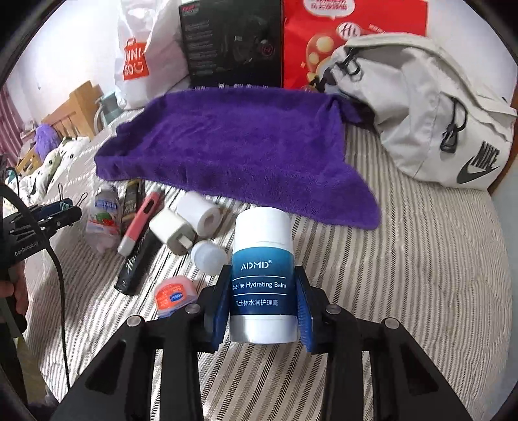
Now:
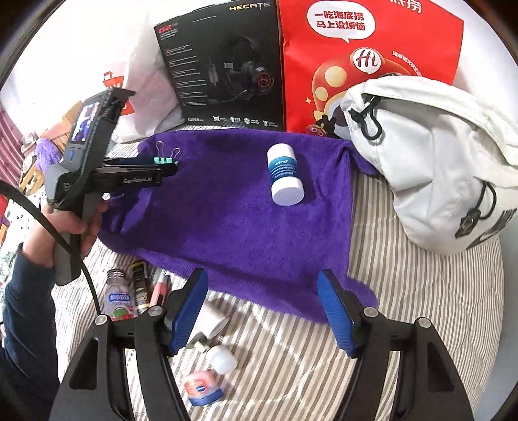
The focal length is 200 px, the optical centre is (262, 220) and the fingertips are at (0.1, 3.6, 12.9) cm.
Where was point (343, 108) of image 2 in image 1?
[331, 67]
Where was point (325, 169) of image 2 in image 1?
[318, 113]
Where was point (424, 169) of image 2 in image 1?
[400, 99]
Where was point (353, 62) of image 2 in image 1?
[338, 32]
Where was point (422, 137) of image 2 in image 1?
[394, 75]
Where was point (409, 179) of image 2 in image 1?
[389, 106]
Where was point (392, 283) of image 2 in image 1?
[391, 199]
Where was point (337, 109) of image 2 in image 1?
[326, 70]
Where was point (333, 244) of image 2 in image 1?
[330, 157]
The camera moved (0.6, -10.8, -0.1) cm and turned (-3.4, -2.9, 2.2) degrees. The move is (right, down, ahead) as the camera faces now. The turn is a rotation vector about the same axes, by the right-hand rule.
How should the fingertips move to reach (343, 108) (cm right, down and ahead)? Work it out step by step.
Same point in image 1: (331, 67)
Lens distortion: too large to triangulate
Estimated depth ≈ 19.8 cm
Right of the camera ≈ 9.6 cm
Down from the camera ≈ -13.3 cm
Offset = (right, down, depth) - fingertips = (9.6, -13.3, 19.8) - (0.1, 3.6, 12.9) = (9.5, -16.9, 6.9) cm
Between the fingers? no
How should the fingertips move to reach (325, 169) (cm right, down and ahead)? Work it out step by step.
Same point in image 1: (318, 113)
Lens distortion: too large to triangulate
Estimated depth ≈ 24.3 cm
Right of the camera ≈ 8.1 cm
Down from the camera ≈ -6.5 cm
Offset = (right, down, depth) - fingertips = (8.1, -6.5, 24.3) - (0.1, 3.6, 12.9) = (8.0, -10.1, 11.4) cm
Between the fingers? no
